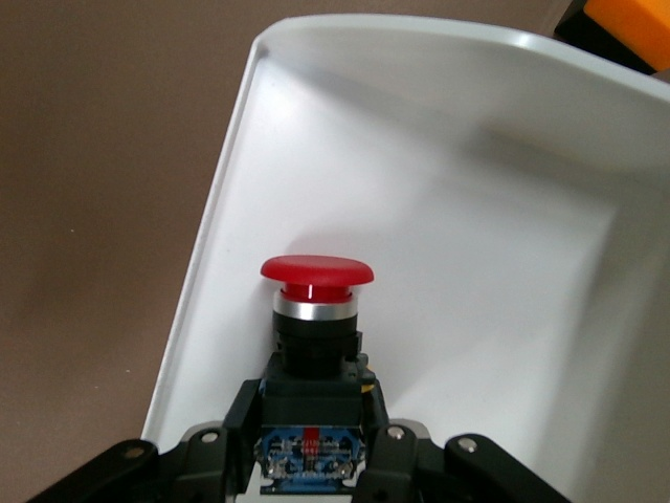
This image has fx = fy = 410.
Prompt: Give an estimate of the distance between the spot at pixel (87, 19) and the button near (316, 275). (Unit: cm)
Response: ~27.4 cm

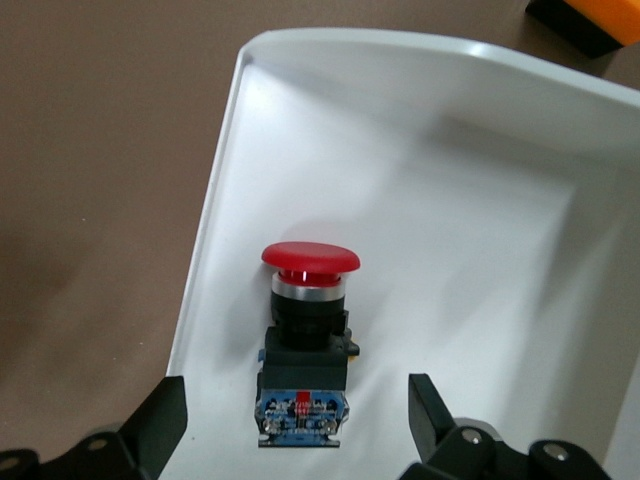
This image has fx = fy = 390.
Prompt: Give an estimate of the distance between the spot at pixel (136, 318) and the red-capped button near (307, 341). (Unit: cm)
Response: ~21.6 cm

